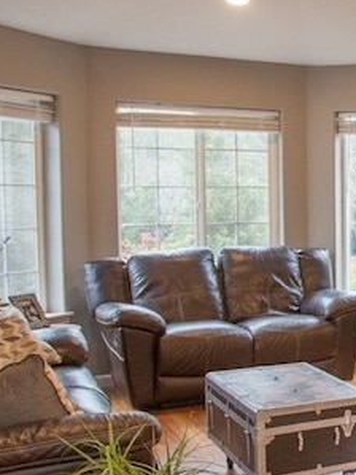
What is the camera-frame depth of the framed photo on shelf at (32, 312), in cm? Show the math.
Opposite edges: (20, 293), (39, 328)
Real size across the line of sight ≈ 24.2 cm
Size in the image = √((39 − 20)² + (328 − 293)²) = 40 px
Focal length ≈ 720 px
Distance = focal length × real size ÷ size in the image = 720 × 24.2 ÷ 40 = 435.6 cm
